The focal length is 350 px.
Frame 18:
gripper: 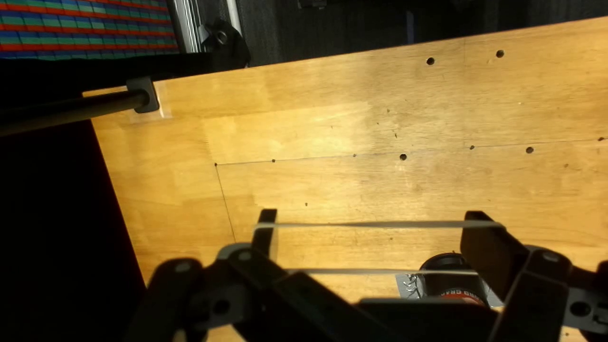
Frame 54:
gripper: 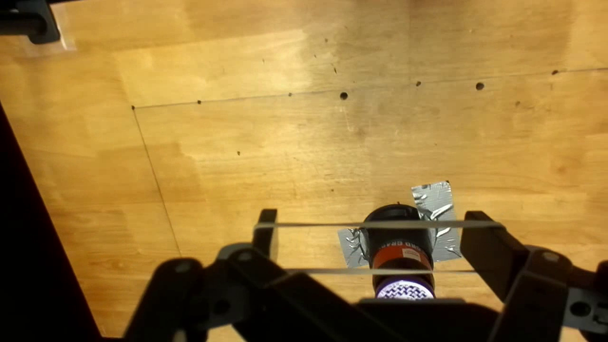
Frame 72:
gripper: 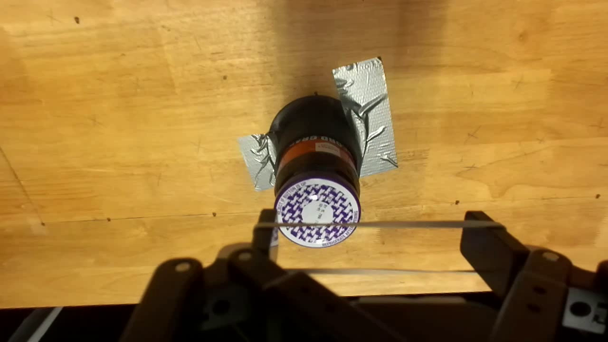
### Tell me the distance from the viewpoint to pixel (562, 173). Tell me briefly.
About 38.8 cm.

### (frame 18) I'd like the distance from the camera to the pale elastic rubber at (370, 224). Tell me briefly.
I'd estimate 54.5 cm.

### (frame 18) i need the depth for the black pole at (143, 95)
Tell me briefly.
I'd estimate 55.9 cm.

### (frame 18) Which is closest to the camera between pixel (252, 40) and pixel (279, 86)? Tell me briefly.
pixel (279, 86)

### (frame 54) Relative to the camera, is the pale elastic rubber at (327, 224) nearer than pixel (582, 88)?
no

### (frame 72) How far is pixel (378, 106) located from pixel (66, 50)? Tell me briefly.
approx 31.0 cm

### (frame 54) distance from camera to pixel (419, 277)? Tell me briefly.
Its depth is about 37.0 cm.

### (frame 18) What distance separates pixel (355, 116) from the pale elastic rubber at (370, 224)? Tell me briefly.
Roughly 17.3 cm.

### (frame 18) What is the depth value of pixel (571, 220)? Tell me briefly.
It's 47.1 cm away.

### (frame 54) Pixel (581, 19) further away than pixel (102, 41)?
no

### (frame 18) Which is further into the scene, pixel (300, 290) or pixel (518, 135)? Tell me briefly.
Pixel (518, 135) is further.

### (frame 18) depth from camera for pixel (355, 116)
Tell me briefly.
It's 49.5 cm away.

